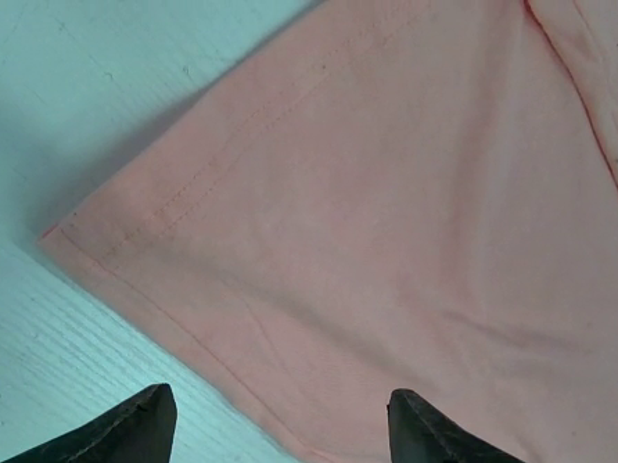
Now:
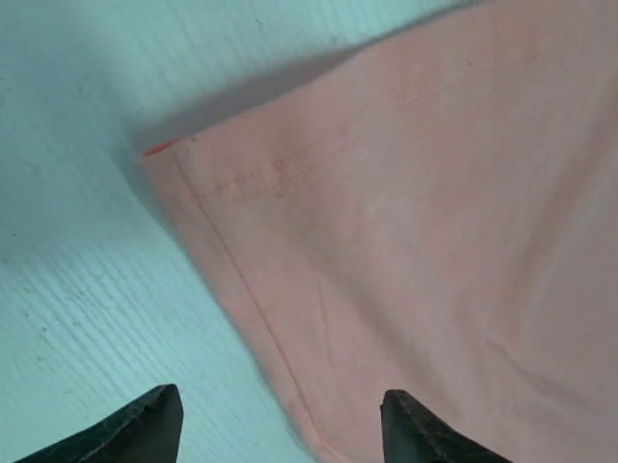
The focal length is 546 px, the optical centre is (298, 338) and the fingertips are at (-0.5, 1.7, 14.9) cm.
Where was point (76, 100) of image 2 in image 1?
out of view
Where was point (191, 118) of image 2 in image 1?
[73, 192]
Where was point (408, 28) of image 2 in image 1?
[248, 56]
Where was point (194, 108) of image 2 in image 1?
[74, 183]
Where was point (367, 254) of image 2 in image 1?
[280, 266]
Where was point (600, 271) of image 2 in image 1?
[539, 212]
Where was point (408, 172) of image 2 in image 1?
[296, 181]
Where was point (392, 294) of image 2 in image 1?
[324, 294]
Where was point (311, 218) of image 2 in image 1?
[210, 249]
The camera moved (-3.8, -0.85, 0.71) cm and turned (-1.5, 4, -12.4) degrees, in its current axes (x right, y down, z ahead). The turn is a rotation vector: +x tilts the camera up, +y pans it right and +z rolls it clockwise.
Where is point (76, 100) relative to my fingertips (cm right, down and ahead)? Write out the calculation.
Match in image 1: out of view, so can't triangulate
Estimated depth: about 15.6 cm
Right of the camera = (x - centre x) * depth / focal length = (76 - 298) * 15.6 / 546 = -6.3 cm
Down from the camera = (y - centre y) * depth / focal length = (100 - 338) * 15.6 / 546 = -6.8 cm
From the fingertips = (right, down, depth) - fingertips = (-6.3, -6.8, 15.6) - (-0.5, 1.7, 14.9) = (-5.8, -8.5, 0.7) cm
Between the fingers? no
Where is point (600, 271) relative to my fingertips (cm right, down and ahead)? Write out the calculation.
Match in image 1: (539, 212)
Lens distortion: small
Corrected for the turn = (539, 212) rotated by (1.5, -4, 12.4) degrees = (518, 250)
Parallax in x = 518 - 600 = -82 px
Pixels from centre = 518 - 298 = 220 px
Depth = (focal length * move right - pixels from centre * move ahead) / parallax = (546 * (-3.8) - 220 * 0.71) / (-82) = (-2074.8 - 156.2) / (-82) = -2231 / (-82) = 27.2 cm
Right of the camera: about 15.2 cm
Down from the camera: about -3.4 cm
From the fingertips = (right, down, depth) - fingertips = (15.2, -3.4, 27.2) - (-0.5, 1.7, 14.9) = (15.7, -5.1, 12.3) cm
Between the fingers? no
